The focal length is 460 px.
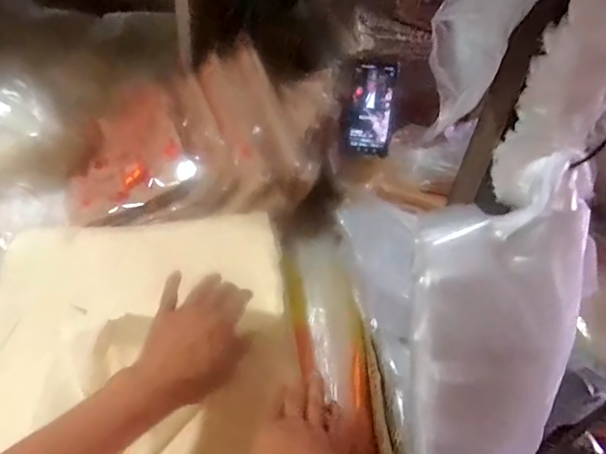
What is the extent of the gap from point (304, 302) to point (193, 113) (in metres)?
0.367

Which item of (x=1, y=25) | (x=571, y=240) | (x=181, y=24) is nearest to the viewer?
(x=571, y=240)

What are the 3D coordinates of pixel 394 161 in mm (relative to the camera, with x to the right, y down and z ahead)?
(146, -104, 731)

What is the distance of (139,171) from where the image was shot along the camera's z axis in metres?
0.691

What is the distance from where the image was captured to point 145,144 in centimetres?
73.5

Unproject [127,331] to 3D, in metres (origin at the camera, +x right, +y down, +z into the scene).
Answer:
(-0.170, 0.102, 0.444)

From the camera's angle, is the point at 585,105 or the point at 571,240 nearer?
the point at 585,105

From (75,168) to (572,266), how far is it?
2.285 ft

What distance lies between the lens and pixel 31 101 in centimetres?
70.2

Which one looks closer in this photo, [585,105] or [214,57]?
[585,105]

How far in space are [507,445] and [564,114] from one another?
9.76 inches

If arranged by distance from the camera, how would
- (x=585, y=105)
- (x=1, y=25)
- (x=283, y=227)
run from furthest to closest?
1. (x=1, y=25)
2. (x=283, y=227)
3. (x=585, y=105)

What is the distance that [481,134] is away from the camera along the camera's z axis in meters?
0.341

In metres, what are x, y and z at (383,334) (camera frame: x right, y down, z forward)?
(0.084, 0.113, 0.477)

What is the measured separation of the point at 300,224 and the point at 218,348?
318mm

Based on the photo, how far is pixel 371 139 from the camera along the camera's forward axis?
793mm

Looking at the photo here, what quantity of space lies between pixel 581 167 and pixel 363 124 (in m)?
0.540

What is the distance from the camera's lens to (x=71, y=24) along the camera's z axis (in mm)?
930

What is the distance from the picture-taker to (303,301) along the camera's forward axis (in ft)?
1.980

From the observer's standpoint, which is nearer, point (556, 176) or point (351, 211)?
point (556, 176)

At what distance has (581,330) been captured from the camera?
581mm

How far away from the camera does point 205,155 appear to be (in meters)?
0.685

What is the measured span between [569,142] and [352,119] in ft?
1.772
